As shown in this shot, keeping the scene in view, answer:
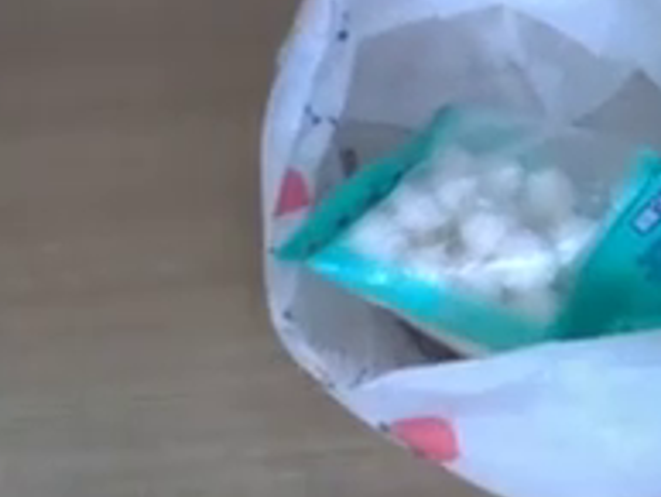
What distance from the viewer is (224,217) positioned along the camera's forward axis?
20.02 inches

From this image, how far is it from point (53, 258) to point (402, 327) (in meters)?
0.159

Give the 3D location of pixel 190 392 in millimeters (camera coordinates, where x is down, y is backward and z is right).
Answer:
(60, -451, -57)

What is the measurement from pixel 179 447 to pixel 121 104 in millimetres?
191

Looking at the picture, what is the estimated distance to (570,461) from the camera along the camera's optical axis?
1.233ft

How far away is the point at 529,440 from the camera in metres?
0.373

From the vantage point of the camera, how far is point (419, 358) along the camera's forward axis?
1.453ft

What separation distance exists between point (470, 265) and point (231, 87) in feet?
0.609

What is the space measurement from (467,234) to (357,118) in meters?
0.118

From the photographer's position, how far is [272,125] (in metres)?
0.468

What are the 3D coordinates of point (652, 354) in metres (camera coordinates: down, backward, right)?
(0.035, -0.366, 0.103)

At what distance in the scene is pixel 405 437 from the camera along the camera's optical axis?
392 millimetres

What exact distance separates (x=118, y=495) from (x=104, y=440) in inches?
0.96

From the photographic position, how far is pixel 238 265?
492 millimetres

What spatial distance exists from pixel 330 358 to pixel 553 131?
152 mm

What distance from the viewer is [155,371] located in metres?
0.457

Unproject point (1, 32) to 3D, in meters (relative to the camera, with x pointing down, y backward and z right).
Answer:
(-0.108, -0.579, -0.168)

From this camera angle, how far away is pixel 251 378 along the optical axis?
457mm
